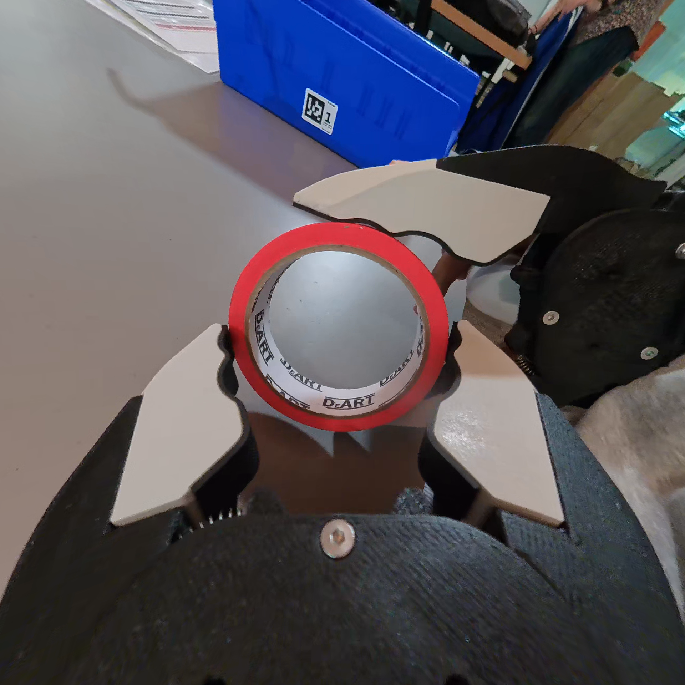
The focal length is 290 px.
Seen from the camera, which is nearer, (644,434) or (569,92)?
(644,434)

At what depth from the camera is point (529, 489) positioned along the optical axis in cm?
6.1

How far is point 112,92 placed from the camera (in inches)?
10.46

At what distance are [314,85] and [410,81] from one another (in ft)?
0.346

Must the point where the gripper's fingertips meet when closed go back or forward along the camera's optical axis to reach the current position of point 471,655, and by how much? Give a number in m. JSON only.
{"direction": "back", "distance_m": 0.106}

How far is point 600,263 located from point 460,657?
0.123 meters

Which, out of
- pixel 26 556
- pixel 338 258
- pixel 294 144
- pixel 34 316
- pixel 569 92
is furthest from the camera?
pixel 569 92

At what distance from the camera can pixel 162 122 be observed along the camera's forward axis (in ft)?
0.885

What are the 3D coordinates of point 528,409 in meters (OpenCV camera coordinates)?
(0.052, 0.019, 0.080)

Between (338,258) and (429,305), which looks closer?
(429,305)

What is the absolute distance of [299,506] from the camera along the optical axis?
5.79 inches

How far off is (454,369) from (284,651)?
0.262 feet

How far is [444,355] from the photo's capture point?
0.120m

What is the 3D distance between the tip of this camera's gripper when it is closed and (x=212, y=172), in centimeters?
21.6

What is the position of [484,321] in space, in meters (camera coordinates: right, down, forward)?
(0.123, -0.018, 0.249)

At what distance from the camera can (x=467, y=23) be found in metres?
1.102

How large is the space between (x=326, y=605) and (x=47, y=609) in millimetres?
44

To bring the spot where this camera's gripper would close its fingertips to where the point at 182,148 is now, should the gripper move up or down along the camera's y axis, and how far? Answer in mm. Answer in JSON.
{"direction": "up", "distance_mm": 165}

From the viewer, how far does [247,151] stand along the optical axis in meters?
0.292

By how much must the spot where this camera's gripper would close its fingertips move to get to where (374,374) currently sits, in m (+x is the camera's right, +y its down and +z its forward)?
(0.024, 0.032, 0.062)

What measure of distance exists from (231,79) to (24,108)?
0.211m

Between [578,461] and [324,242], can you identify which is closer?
[578,461]

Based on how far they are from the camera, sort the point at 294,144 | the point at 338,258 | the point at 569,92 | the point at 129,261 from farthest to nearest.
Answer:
the point at 569,92
the point at 294,144
the point at 338,258
the point at 129,261

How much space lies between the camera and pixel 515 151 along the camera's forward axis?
9.4 centimetres

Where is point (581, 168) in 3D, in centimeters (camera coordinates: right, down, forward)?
(7.8, -5.7, 9.4)

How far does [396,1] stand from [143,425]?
78.59 inches

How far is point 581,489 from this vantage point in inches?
2.40
